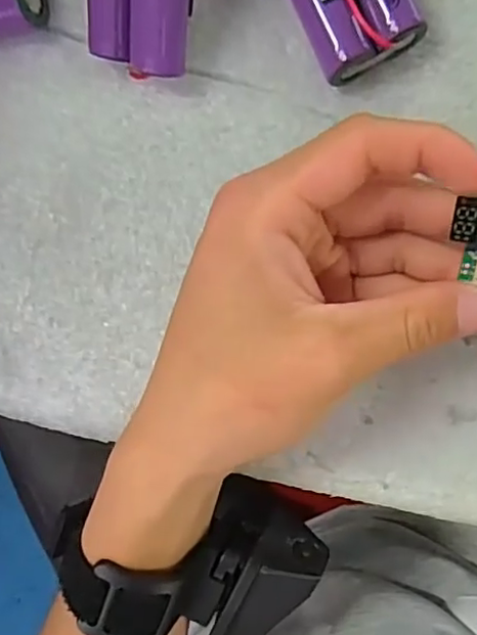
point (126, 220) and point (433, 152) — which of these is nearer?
point (433, 152)

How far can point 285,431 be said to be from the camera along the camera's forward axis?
184 millimetres

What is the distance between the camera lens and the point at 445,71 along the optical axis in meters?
0.23

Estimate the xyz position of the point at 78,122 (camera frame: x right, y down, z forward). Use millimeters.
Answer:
(-56, -67, 252)

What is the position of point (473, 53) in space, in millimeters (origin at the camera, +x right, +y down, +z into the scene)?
(81, -88, 231)

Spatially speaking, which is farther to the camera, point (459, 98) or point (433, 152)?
point (459, 98)

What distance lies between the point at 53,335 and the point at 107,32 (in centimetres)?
10.6

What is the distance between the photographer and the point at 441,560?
36.0cm

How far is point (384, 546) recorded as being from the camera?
15.26 inches

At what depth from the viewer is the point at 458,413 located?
22.2cm

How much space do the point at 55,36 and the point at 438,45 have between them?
0.13 meters

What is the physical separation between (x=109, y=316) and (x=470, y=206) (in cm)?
13.7

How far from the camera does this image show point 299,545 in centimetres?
22.7

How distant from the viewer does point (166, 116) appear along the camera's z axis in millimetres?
247

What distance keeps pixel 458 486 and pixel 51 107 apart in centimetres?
20.2

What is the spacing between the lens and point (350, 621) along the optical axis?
332 mm

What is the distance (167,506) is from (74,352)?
0.08 metres

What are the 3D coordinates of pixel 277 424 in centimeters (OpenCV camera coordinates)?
(1.2, 3.2, 18.2)

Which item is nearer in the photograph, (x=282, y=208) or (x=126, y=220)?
(x=282, y=208)

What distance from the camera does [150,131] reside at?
248 mm

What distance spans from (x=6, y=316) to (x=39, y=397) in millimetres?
33
